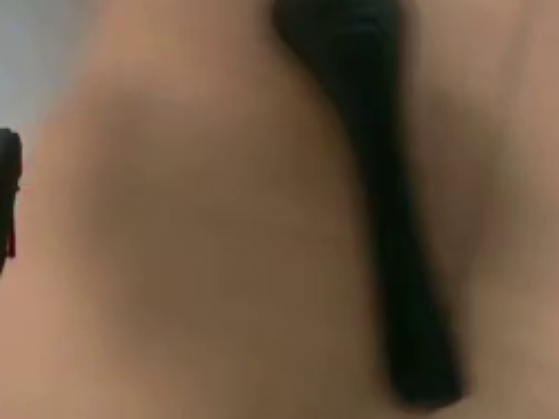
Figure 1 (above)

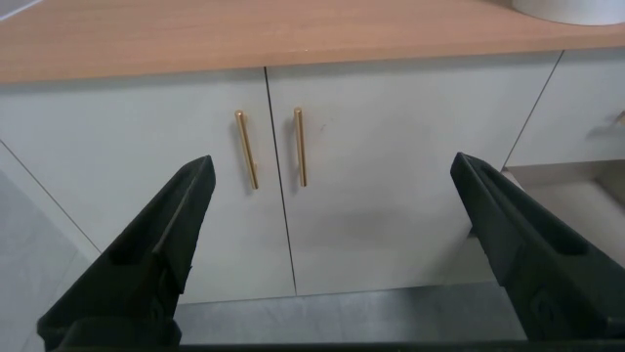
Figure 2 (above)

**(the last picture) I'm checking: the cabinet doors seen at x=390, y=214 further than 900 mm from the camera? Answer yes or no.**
no

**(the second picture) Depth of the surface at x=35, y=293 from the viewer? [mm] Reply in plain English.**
Close to 525 mm.

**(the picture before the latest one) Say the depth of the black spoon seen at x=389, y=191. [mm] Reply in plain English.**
About 219 mm from the camera.

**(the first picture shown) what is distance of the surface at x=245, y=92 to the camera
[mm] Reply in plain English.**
Close to 240 mm.

